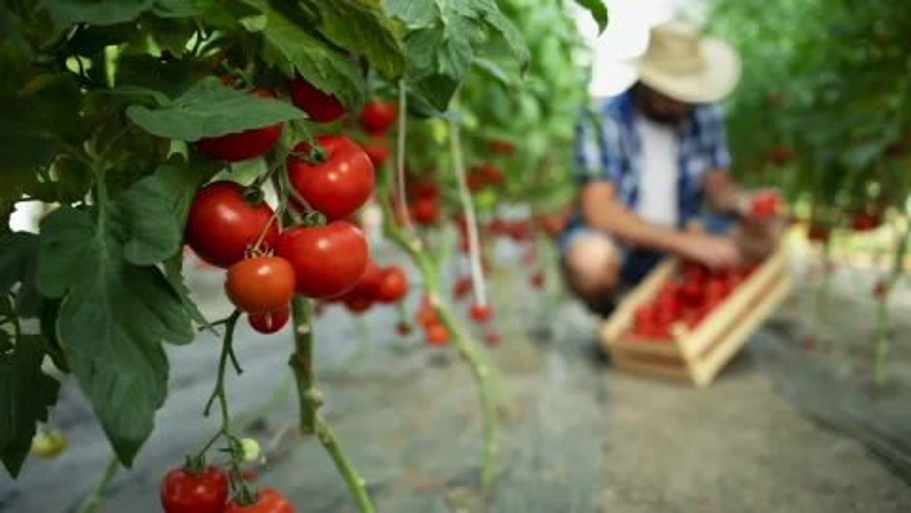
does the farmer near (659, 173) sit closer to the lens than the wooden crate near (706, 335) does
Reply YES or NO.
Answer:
NO
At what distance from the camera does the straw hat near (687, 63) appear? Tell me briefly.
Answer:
The camera sees the straw hat near (687, 63) at a depth of 3.0 m.
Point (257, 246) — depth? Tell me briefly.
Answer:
Measured from the camera, point (257, 246) is 1.3 m away.
